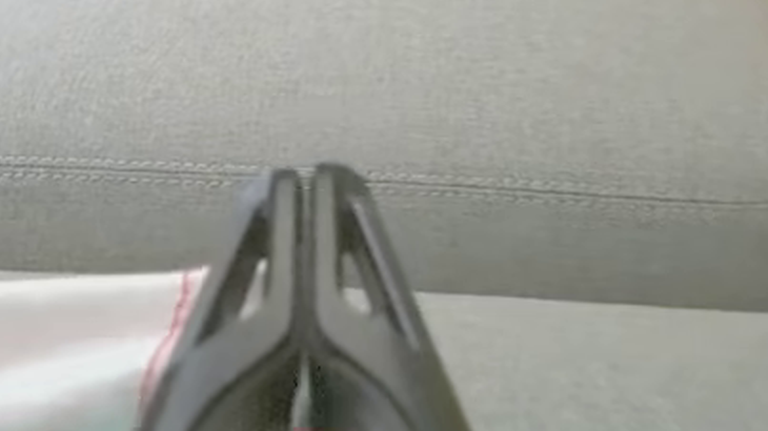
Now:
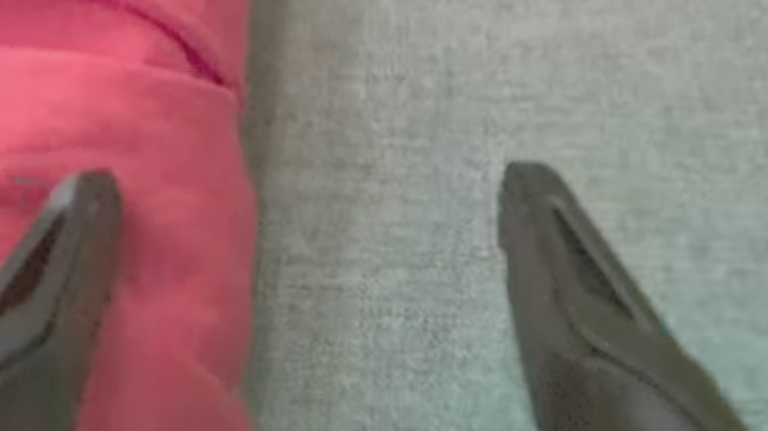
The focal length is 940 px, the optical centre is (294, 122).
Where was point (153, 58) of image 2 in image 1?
out of view
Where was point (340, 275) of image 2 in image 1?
out of view
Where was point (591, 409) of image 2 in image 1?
on the gripper
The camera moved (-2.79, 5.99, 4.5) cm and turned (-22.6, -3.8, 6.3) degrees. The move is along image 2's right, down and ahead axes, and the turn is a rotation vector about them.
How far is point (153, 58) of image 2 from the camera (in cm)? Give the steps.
In image 1: out of view, so can't triangulate
Estimated depth: about 12.0 cm
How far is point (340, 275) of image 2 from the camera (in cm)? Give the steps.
In image 1: out of view, so can't triangulate
Estimated depth: about 13.7 cm
